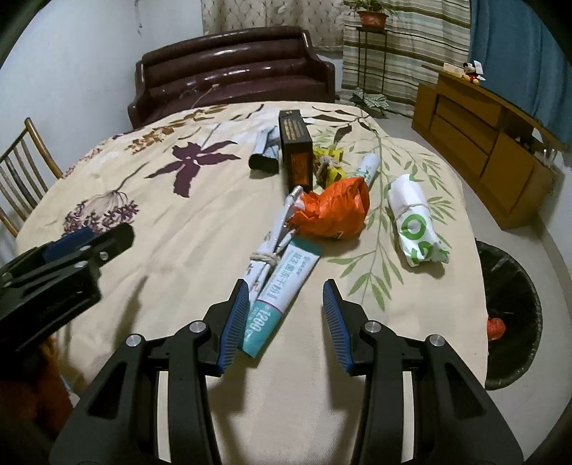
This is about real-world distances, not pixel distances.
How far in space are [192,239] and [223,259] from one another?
0.120ft

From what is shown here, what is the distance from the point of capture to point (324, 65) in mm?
1609

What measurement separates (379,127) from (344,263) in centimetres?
39.2

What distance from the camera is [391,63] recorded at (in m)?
1.556

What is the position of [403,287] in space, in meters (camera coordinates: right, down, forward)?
(0.080, 0.038, 0.131)

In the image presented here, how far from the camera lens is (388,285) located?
0.134m

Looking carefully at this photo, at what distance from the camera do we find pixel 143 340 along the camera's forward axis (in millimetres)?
62

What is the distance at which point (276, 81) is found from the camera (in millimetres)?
1755

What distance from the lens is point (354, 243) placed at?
16.2 cm

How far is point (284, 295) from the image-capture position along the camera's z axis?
0.407ft

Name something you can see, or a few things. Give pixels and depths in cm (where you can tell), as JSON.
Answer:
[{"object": "worktop", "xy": [161, 250], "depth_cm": 16.6}, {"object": "teal tube", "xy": [282, 297], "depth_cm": 12.3}, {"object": "bin", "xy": [515, 322]}]

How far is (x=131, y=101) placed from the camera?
5.204 feet

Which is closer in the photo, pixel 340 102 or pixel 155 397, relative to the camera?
pixel 155 397

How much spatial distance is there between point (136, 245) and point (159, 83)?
2.381 m

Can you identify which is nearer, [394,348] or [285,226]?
[394,348]

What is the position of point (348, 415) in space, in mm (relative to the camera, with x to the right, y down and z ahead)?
(33, 99, 83)

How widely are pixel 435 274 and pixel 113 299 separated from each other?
25.2cm

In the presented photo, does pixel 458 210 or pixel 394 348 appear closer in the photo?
pixel 394 348
